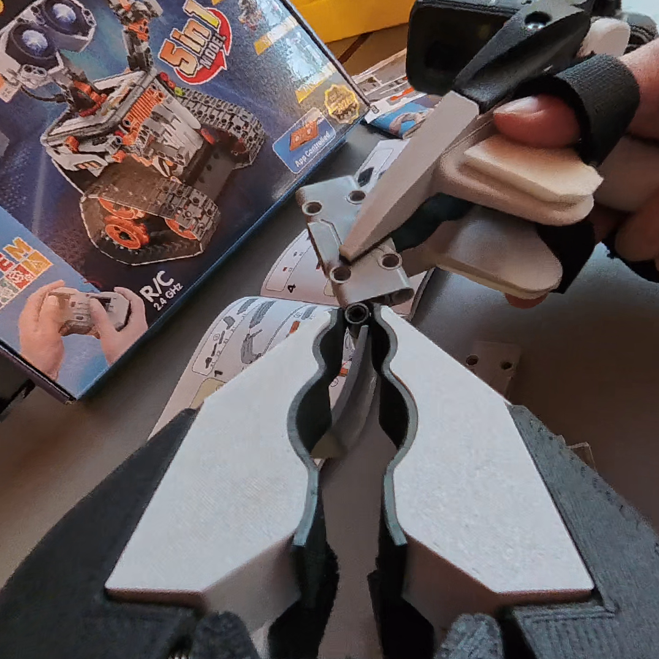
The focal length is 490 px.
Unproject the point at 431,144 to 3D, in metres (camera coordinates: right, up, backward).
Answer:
(0.033, 0.057, -0.155)

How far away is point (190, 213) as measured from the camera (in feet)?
1.15

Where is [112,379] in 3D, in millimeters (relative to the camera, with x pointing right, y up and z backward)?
(-154, -37, -365)

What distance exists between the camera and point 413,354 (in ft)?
0.36

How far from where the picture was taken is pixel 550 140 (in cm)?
15.2

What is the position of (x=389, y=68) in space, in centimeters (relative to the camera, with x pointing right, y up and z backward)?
(6.5, 26.8, -52.3)

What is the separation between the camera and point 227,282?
0.38 m

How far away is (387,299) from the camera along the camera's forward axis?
152 millimetres

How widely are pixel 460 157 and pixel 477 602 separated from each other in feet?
0.43

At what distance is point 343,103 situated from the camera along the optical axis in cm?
40.4

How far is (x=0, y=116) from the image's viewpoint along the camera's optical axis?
0.32 m

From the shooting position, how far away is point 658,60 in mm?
152

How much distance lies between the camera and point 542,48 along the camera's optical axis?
0.16 metres
